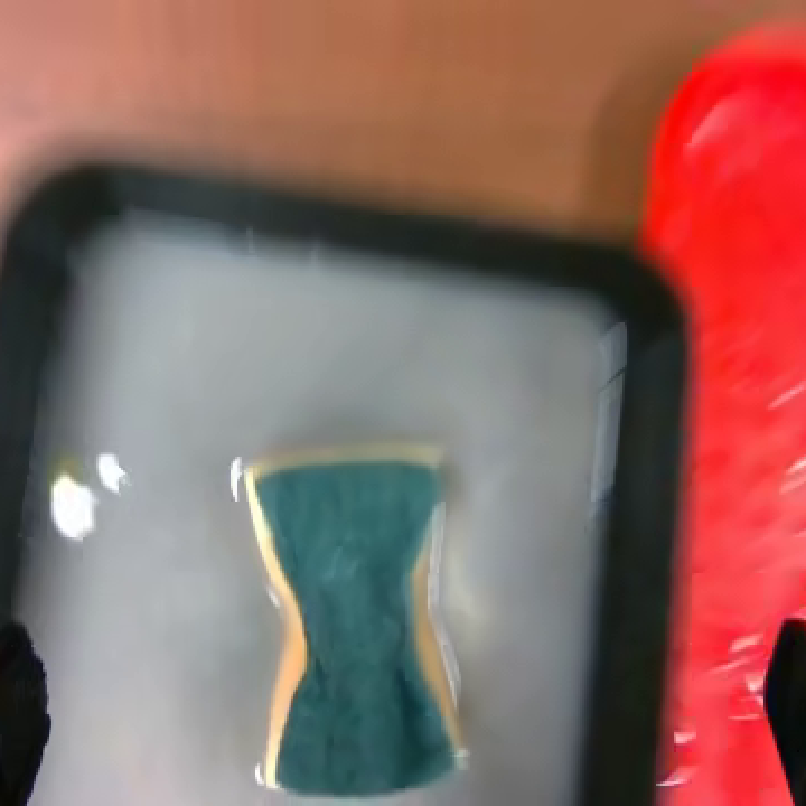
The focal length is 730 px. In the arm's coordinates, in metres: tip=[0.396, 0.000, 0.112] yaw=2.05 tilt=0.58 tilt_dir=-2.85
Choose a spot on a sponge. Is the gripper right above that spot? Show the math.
Sponge: at (350, 616)
Spot straight below the gripper: (357, 575)
Gap right in the picture ≈ -0.001 m
Gap up in the picture ≈ -0.011 m
Picture right, in the arm's axes = (cos(yaw), sin(yaw)) = (cos(2.05), sin(2.05)) = (-0.461, 0.887)
Picture up, in the arm's axes = (-sin(yaw), cos(yaw)) = (-0.887, -0.461)
Move = gap right × picture right + gap up × picture up = -0.001 × (-0.461, 0.887) + (-0.011) × (-0.887, -0.461) = (0.010, 0.004) m
Target = tip + move = (0.396, 0.000) + (0.010, 0.004) = (0.406, 0.004) m
Distance to move = √(0.010² + 0.004²) = 0.011 m
Lined up (within 0.02 m)? 0.011 < 0.02, so yes
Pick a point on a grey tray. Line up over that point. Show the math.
Grey tray: at (652, 448)
Spot straight below the gripper: (357, 575)
Gap right in the picture ≈ 0.086 m
Gap up in the picture ≈ 0.035 m
Picture right, in the arm's axes = (cos(yaw), sin(yaw)) = (cos(2.05), sin(2.05)) = (-0.461, 0.887)
Picture up, in the arm's axes = (-sin(yaw), cos(yaw)) = (-0.887, -0.461)
Move = gap right × picture right + gap up × picture up = 0.086 × (-0.461, 0.887) + 0.035 × (-0.887, -0.461) = (-0.071, 0.060) m
Target = tip + move = (0.396, 0.000) + (-0.071, 0.060) = (0.325, 0.060) m
Distance to move = √((-0.071)² + 0.060²) = 0.093 m
Lined up to begin with (within 0.02 m)? 0.093 ≥ 0.02, so no
